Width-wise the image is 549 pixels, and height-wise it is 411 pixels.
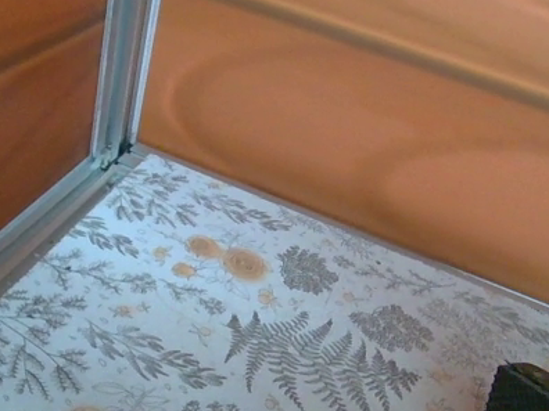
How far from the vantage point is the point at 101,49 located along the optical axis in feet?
1.783

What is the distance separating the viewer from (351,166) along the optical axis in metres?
0.589

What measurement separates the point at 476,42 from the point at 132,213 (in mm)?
347

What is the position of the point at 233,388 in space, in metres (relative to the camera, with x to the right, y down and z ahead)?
(-0.029, 0.128, 0.376)

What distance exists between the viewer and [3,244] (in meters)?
0.445

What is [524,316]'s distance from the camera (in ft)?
1.791

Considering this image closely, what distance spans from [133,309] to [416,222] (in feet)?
1.087

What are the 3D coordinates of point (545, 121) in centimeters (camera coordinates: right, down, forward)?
(24.8, -7.8, 52.2)

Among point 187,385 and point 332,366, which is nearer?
point 187,385

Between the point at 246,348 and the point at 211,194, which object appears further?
the point at 211,194

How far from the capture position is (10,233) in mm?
462

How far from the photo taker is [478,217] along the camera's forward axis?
0.583m

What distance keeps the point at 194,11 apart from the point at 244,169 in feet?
0.590

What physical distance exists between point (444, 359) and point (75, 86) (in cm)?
42.0

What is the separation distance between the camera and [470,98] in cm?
52.7

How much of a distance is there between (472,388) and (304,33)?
13.72 inches

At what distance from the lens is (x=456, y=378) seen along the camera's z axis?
450 mm

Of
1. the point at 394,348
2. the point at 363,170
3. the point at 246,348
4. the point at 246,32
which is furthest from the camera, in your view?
the point at 363,170

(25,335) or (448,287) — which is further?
(448,287)

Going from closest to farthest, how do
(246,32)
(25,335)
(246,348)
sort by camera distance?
(25,335) → (246,348) → (246,32)

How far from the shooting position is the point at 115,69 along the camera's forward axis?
56.4cm

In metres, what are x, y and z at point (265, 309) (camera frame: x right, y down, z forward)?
(-0.008, 0.085, 0.447)

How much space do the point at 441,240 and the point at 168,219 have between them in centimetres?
29.8
